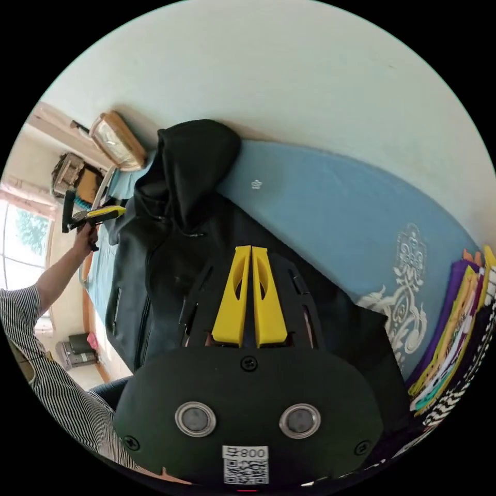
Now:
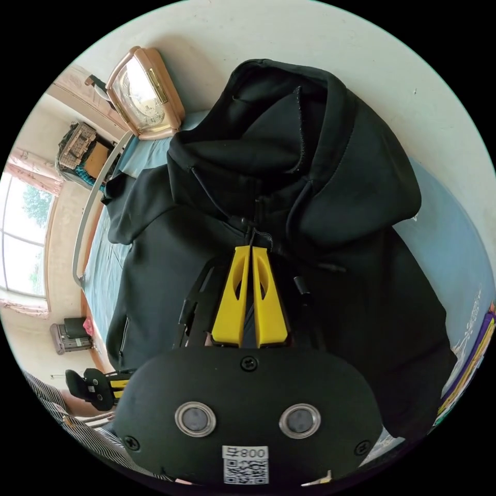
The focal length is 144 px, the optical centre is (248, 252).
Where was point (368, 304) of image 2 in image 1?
[219, 246]
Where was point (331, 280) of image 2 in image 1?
[199, 237]
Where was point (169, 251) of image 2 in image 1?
[139, 240]
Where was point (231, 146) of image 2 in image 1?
[154, 186]
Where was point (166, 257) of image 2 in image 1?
[138, 243]
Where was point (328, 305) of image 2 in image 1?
[199, 249]
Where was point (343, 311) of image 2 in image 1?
[206, 252]
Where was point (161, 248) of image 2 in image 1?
[136, 239]
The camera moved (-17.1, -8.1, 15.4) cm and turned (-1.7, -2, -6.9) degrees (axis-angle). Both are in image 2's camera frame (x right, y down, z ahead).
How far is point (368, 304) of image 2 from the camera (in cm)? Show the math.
In image 1: (219, 246)
Lens distortion: too large to triangulate
Depth ≈ 11.7 cm
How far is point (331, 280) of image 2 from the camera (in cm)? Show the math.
In image 1: (199, 237)
Lens distortion: too large to triangulate
Depth ≈ 13.4 cm
